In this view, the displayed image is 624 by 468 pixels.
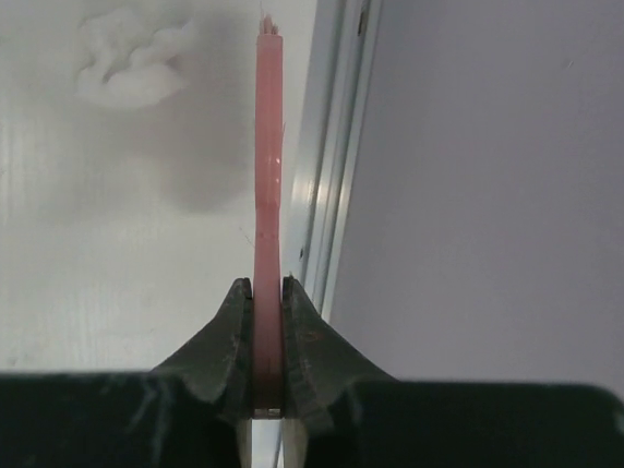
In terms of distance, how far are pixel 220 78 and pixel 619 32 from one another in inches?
8.64

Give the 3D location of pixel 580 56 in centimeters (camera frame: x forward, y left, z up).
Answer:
(25.8, -14.1, 9.4)

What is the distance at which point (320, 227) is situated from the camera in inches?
14.81

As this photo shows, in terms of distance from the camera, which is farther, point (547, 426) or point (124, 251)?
point (124, 251)

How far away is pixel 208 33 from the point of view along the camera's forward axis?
29.3 cm

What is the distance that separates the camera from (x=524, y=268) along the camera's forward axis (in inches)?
11.34

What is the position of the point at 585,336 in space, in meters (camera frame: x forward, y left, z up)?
(0.261, -0.144, -0.054)

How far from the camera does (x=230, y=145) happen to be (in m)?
0.32

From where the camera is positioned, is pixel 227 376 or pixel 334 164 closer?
pixel 227 376

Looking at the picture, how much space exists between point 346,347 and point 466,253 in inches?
9.77

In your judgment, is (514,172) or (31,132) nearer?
(31,132)

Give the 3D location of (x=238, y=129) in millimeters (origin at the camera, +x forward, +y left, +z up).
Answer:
(318, 51, 71)

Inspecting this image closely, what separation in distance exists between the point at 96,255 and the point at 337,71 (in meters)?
0.22

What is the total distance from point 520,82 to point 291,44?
0.481 feet

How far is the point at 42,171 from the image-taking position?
269 mm

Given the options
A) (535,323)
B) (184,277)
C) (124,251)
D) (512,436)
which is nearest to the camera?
(512,436)

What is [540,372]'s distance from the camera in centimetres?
28.2

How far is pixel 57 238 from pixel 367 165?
0.758ft

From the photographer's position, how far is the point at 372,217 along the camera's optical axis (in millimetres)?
380

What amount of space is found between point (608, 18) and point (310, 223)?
21.9 centimetres

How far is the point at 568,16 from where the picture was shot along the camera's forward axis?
0.860 ft

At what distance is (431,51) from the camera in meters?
0.34

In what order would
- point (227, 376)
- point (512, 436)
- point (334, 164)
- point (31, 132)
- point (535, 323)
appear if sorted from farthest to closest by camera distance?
1. point (334, 164)
2. point (535, 323)
3. point (31, 132)
4. point (227, 376)
5. point (512, 436)
